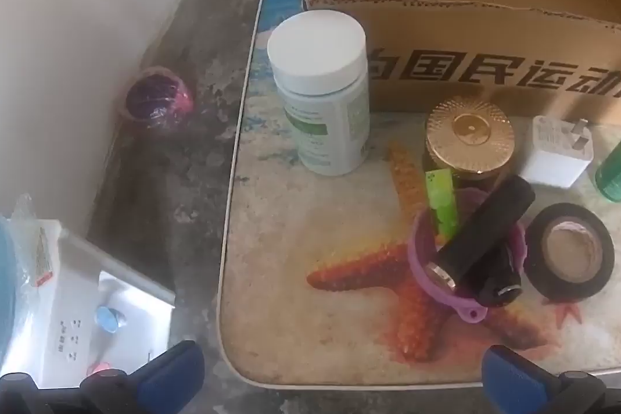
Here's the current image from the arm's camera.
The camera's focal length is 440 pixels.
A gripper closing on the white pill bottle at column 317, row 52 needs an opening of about 4.4 cm.
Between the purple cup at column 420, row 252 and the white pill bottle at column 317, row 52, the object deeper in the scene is the purple cup.
